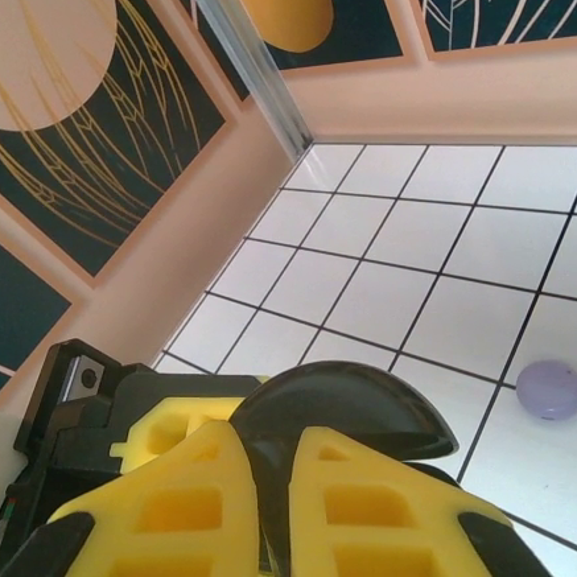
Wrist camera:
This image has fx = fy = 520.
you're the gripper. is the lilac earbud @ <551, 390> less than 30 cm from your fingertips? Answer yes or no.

no

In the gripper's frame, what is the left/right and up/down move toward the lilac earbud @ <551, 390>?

22.5 cm right, 19.7 cm down

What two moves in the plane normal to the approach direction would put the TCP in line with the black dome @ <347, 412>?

1.4 cm right, 0.4 cm up

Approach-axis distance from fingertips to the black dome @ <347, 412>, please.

0.8 cm

